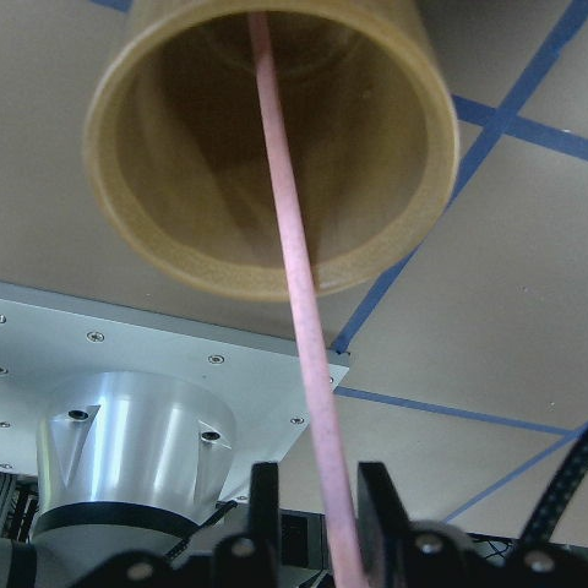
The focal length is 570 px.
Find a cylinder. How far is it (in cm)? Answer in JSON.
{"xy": [174, 147], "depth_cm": 16.6}
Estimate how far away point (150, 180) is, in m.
0.147
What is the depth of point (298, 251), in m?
0.153
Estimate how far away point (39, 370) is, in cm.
39.3
